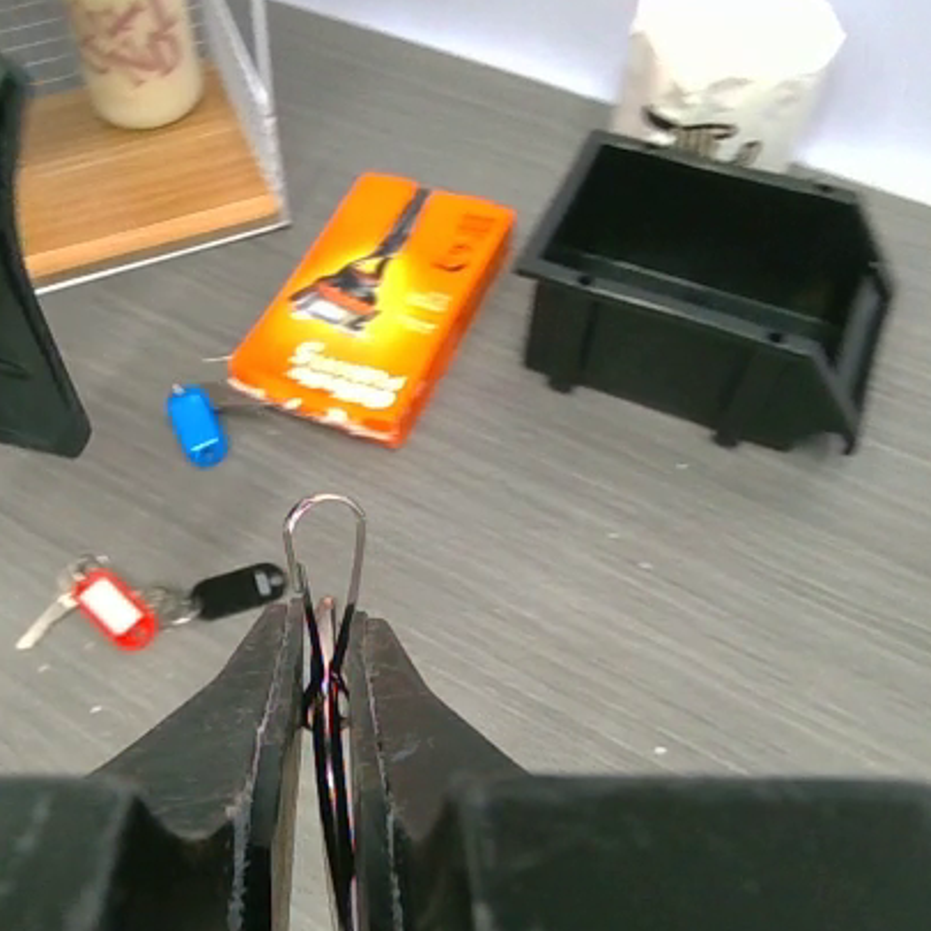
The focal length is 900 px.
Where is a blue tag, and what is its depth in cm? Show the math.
Pixel: (191, 412)
Edges: (184, 387), (210, 466)
Size in the image = √((210 − 184)² + (466 − 387)²) = 83 px
Physical size ≈ 4.5 cm
Distance = focal length × physical size / size in the image = 900 × 4.5 / 83 = 48.8 cm
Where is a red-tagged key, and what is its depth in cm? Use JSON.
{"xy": [111, 605], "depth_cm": 42.7}
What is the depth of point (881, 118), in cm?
55.2
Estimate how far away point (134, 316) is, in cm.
53.5
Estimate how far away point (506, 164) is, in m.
0.592
